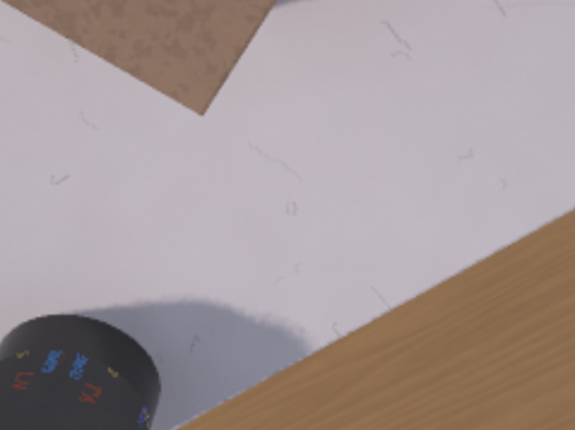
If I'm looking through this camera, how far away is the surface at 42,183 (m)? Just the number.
0.260
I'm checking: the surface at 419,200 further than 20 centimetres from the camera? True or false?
true
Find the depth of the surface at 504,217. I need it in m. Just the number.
0.251
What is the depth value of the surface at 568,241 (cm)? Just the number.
97.8
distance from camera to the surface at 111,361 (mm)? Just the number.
272
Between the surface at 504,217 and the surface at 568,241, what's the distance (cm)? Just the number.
75.9
